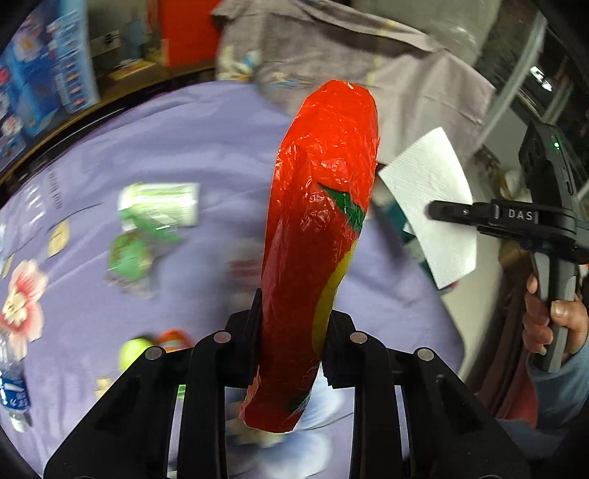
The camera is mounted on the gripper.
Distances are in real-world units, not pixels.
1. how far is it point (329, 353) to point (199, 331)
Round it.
0.17 meters
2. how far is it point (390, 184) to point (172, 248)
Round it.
0.24 meters
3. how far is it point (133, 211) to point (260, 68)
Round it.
0.61 meters
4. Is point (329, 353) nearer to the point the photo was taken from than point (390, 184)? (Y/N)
Y
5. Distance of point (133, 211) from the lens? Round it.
0.20 meters
